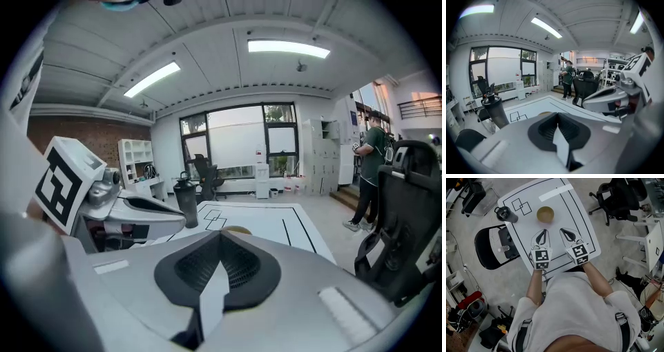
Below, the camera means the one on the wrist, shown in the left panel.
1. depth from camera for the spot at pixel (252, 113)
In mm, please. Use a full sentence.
The range from the camera to the spot at pixel (252, 113) is 2613 mm.
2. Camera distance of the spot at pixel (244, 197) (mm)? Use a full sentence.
From the lens, the spot at pixel (244, 197) is about 2675 mm away.
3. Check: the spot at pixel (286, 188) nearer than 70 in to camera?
nope
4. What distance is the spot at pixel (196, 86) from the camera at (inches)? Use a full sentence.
The depth of the spot at pixel (196, 86) is 79.8 in.
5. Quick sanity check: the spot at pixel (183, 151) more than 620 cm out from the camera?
nope
